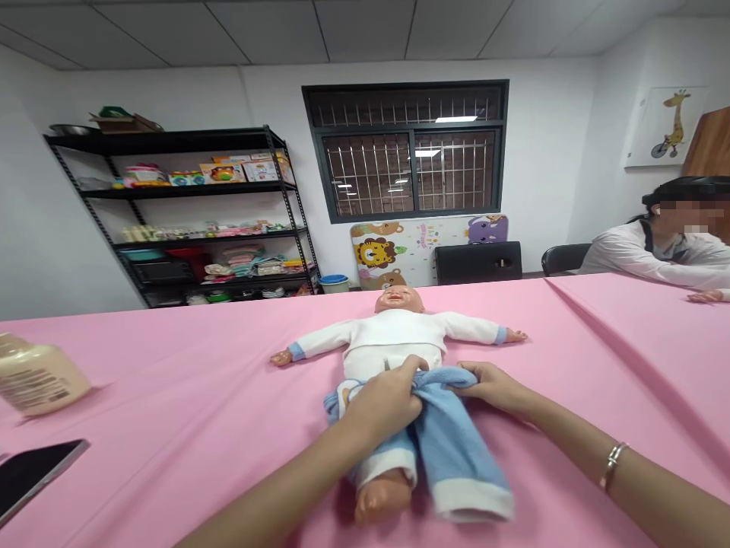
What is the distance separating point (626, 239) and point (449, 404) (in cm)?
111.7

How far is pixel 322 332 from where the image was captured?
500 mm

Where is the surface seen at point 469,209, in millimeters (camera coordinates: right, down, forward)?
(1114, -900, 2430)

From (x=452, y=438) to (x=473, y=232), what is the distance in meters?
2.454

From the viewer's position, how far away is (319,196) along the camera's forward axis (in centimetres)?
222.0

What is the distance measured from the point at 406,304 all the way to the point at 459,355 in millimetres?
167

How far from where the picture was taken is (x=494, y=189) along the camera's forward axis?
222.7cm

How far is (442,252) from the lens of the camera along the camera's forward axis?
2334mm

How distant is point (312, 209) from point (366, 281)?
1014 millimetres

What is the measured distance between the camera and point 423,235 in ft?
7.568

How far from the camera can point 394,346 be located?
39.1 centimetres

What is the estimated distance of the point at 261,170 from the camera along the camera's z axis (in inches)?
75.41

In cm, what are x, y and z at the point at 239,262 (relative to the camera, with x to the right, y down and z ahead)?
(-117.2, -14.1, 249.4)

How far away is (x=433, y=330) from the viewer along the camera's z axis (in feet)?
1.444

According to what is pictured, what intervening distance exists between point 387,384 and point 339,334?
9.17 inches

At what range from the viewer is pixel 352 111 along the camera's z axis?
210.5 centimetres

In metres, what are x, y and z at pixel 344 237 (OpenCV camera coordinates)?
(-0.171, -0.457, 2.305)

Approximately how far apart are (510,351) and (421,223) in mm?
2005
